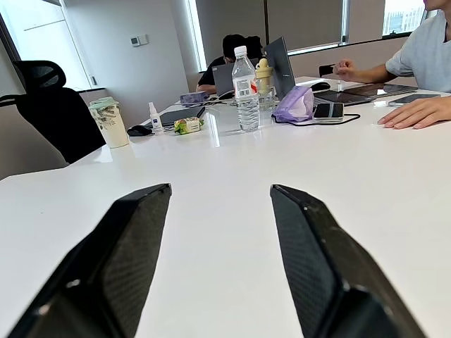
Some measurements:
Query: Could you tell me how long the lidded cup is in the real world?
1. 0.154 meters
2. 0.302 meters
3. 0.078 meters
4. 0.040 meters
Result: 1
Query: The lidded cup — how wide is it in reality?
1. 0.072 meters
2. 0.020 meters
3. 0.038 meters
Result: 1
